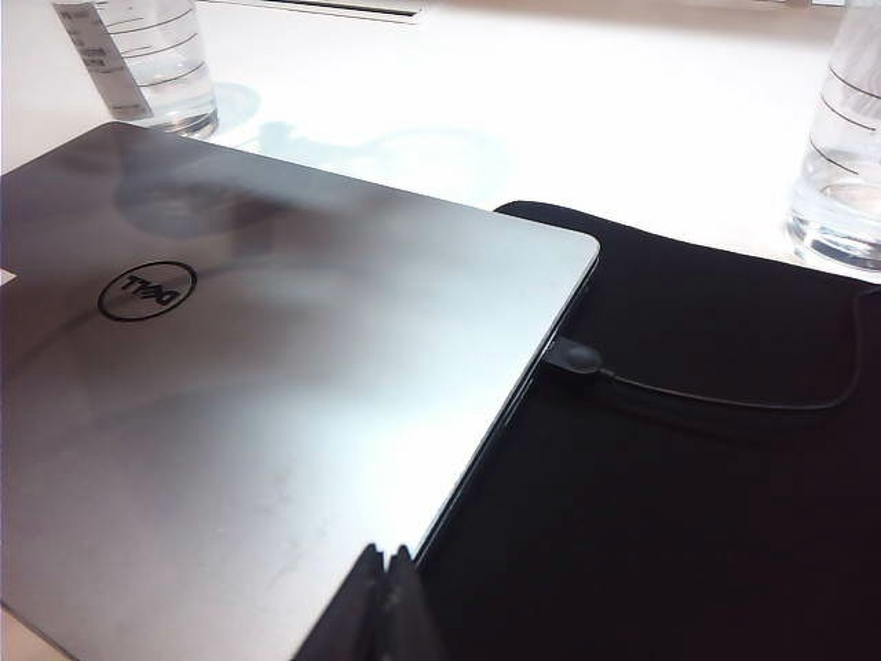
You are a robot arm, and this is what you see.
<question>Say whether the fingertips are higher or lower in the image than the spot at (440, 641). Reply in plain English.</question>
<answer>The fingertips are higher in the image.</answer>
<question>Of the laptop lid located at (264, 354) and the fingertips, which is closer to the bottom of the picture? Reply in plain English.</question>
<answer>The fingertips are closer to the bottom edge than the laptop lid located at (264, 354).</answer>
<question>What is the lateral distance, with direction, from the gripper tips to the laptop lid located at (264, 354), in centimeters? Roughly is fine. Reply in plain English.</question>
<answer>The horizontal offset in the image from the tool tip to the laptop lid located at (264, 354) is 6 centimeters to the left.</answer>
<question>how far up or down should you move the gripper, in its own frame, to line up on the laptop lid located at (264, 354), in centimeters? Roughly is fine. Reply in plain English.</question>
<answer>The gripper's vertical error to the laptop lid located at (264, 354), expressed in its own frame, is 5 centimeters down.</answer>
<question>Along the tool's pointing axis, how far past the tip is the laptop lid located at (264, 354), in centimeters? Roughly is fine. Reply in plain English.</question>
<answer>The gripper's remaining advance to be level with the laptop lid located at (264, 354) is 13 centimeters.</answer>
